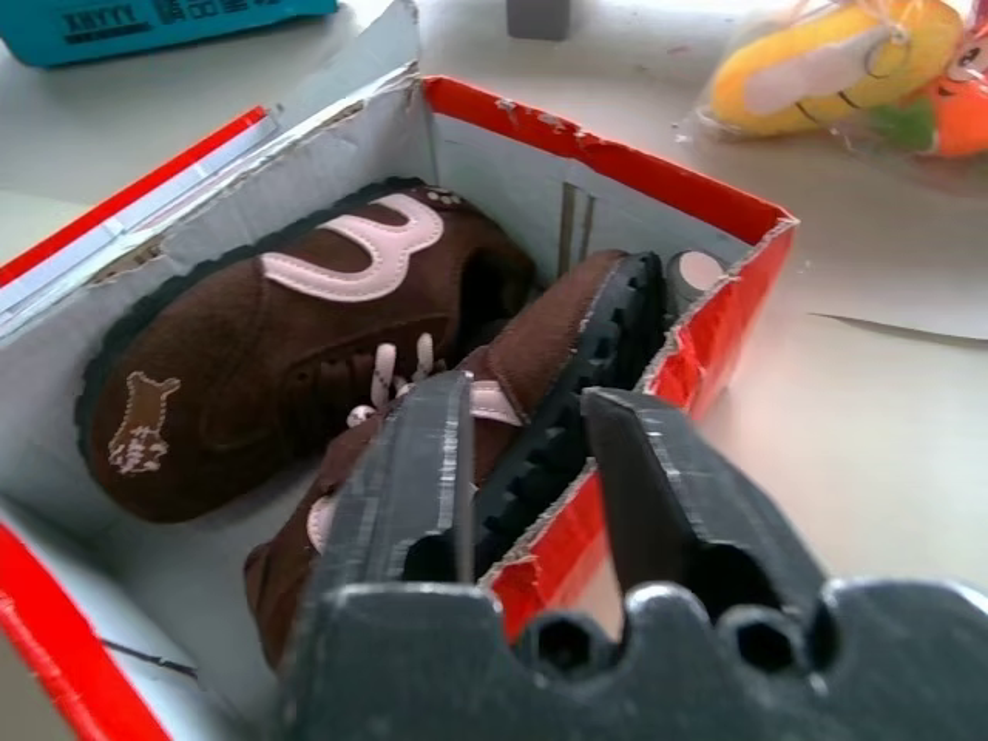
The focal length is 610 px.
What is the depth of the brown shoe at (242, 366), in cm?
18.8
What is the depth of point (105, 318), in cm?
16.8
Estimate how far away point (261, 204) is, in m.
0.19
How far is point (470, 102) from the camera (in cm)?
20.5
